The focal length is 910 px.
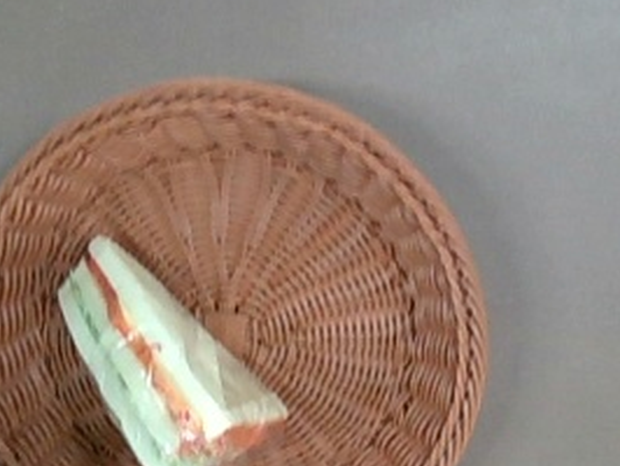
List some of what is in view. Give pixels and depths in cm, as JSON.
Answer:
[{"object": "basket", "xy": [374, 220], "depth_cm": 51.8}, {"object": "sandwich", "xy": [161, 371], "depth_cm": 45.2}]

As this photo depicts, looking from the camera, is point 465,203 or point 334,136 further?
point 465,203

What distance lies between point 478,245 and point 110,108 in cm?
22.4

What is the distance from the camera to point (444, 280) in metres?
0.50

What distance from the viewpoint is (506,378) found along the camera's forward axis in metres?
0.55

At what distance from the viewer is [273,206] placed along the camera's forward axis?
1.738 feet

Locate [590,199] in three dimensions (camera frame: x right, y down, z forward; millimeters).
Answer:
(166, -19, 533)

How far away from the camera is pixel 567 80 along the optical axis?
525 millimetres

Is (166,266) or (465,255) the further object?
(166,266)

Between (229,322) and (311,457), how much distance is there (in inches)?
3.76

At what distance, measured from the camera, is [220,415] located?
0.43 metres

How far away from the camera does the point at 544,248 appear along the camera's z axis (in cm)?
53.8

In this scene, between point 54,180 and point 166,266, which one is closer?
point 54,180

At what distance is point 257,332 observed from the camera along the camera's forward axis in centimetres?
53.8

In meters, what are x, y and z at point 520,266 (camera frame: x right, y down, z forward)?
(0.126, 0.021, 0.539)

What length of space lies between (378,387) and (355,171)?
13.3cm

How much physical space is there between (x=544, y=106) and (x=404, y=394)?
0.614 feet

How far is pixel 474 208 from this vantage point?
535 mm
